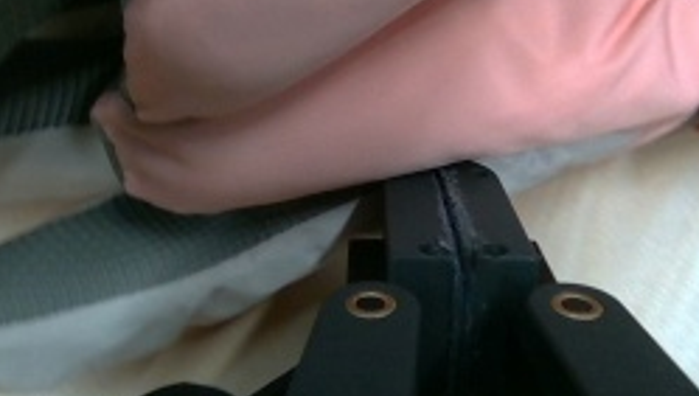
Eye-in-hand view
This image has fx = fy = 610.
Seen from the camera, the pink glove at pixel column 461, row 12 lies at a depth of 0.09 m.
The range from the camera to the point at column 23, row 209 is 0.13 m.
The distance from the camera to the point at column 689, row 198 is 0.13 m.
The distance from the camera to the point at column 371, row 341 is 0.06 m.
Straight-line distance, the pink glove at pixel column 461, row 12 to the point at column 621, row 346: 0.06 m.
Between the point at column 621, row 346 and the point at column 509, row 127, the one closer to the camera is the point at column 621, row 346.
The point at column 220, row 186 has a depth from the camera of 0.08 m.
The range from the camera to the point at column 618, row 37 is 0.11 m.
